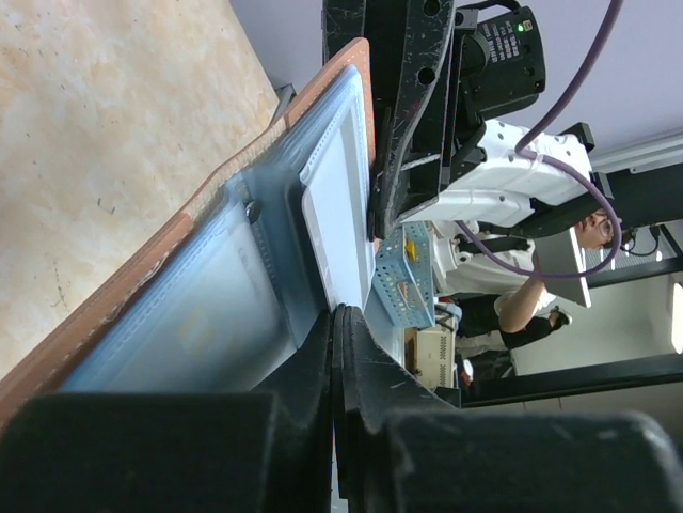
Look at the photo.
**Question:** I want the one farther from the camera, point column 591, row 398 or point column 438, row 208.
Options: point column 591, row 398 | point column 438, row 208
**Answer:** point column 591, row 398

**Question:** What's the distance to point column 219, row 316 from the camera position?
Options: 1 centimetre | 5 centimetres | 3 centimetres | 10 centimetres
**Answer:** 10 centimetres

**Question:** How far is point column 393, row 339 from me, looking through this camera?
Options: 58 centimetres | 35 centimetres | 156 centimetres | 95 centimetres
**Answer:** 95 centimetres

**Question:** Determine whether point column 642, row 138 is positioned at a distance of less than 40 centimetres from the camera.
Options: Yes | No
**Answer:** No

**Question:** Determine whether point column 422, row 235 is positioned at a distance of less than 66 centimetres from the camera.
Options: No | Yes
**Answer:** No

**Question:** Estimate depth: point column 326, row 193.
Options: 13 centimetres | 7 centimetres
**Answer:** 13 centimetres

